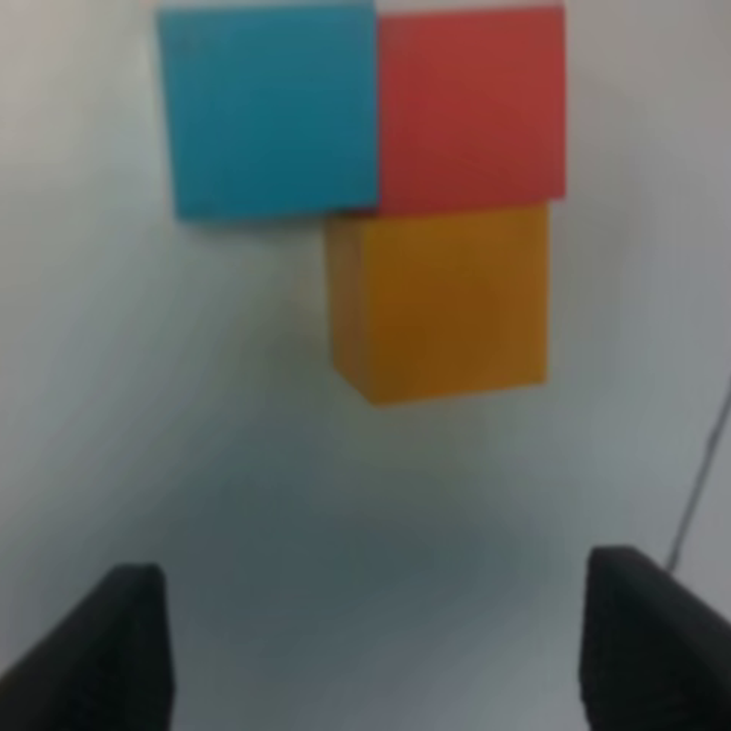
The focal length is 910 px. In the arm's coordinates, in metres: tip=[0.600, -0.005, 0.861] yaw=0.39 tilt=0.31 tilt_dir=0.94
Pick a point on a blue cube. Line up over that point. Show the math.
Blue cube: pixel (270, 107)
Going straight down, the gripper lands at: (228, 396)
Gap right in the picture ≈ 0.002 m
Gap up in the picture ≈ 0.065 m
Picture right, in the arm's axes = (cos(yaw), sin(yaw)) = (cos(0.39), sin(0.39)) = (0.925, 0.380)
Picture up, in the arm's axes = (-sin(yaw), cos(yaw)) = (-0.380, 0.925)
Move = gap right * picture right + gap up * picture up = 0.002 * (0.925, 0.380) + 0.065 * (-0.380, 0.925) = (-0.023, 0.061) m
New position = tip + move = (0.600, -0.005) + (-0.023, 0.061) = (0.577, 0.056) m
Length of the move = sqrt((-0.023)^2 + 0.061^2) = 0.065 m
Lined up before the move (within 0.02 m)? 0.065 >= 0.02, so no
